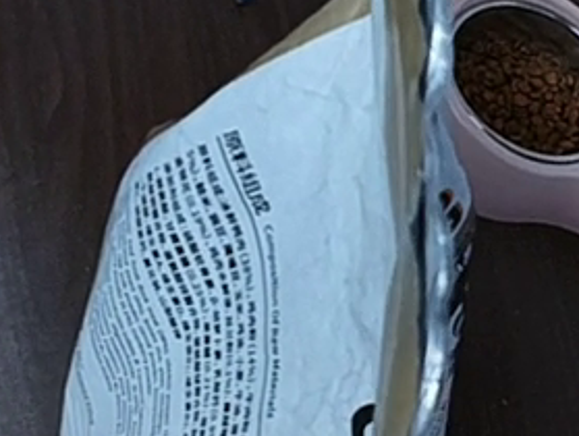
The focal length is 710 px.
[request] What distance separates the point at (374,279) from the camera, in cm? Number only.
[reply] 12.7
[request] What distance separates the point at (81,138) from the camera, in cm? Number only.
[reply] 39.0
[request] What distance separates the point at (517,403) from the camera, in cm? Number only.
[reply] 38.9
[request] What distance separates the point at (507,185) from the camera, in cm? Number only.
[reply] 39.4
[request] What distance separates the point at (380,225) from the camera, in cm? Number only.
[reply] 12.6
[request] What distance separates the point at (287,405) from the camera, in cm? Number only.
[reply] 14.3
